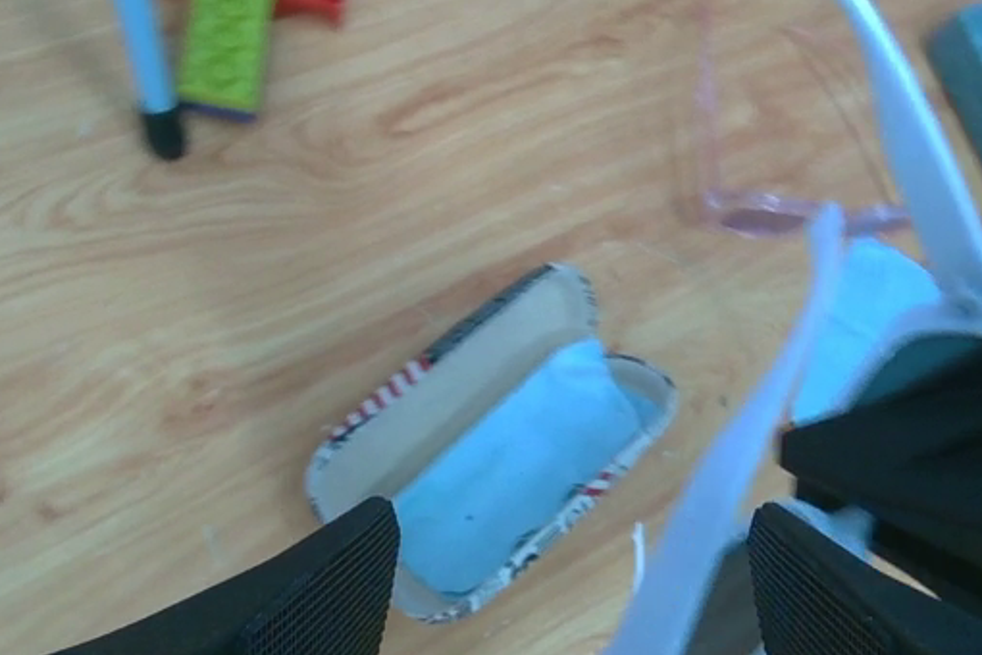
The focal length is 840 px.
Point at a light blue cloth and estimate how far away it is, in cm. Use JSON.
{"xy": [491, 488], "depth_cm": 38.5}
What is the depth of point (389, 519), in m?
0.144
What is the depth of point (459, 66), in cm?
43.8
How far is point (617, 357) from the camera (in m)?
0.412
